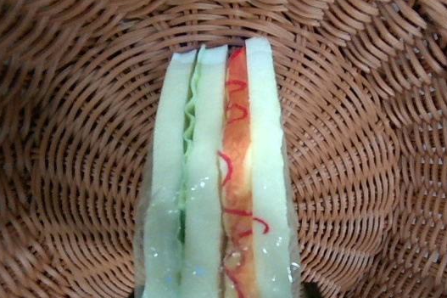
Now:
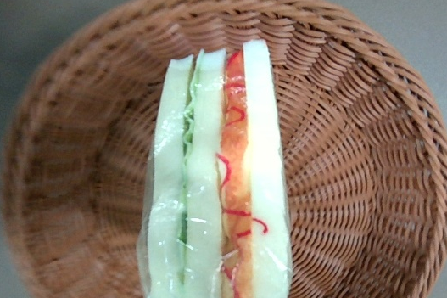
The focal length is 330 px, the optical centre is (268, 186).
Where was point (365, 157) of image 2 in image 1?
[393, 165]
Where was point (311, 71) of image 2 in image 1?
[351, 42]
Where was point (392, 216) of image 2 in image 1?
[410, 241]
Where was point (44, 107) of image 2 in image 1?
out of view
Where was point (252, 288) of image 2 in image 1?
moved
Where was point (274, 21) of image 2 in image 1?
out of view
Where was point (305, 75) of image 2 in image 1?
[341, 47]
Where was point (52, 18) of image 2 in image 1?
out of view
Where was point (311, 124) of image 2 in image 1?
[336, 113]
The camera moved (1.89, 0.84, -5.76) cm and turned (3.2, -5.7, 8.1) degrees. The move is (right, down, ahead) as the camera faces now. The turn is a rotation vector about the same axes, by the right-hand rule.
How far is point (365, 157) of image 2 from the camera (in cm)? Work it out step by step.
Same point in image 1: (393, 165)
Lens distortion: small
With the camera's turn undone = (393, 165) rotated by (-3.2, 5.7, -8.1) degrees = (428, 162)
Parallax in x = 428 - 365 = 63 px
Pixels from centre = 428 - 268 = 160 px
Depth = (focal length * move right - pixels from centre * move ahead) / parallax = (330 * 1.89 - 160 * (-5.76)) / 63 = (623.7 - (-921.6)) / 63 = 1545.3 / 63 = 24.5 cm
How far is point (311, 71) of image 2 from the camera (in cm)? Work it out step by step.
Same point in image 1: (351, 42)
Lens distortion: small
With the camera's turn undone = (351, 42) rotated by (-3.2, 5.7, -8.1) degrees = (364, 47)
Parallax in x = 364 - 311 = 53 px
Pixels from centre = 364 - 268 = 96 px
Depth = (focal length * move right - pixels from centre * move ahead) / parallax = (330 * 1.89 - 96 * (-5.76)) / 53 = (623.7 - (-552.96)) / 53 = 1176.66 / 53 = 22.2 cm
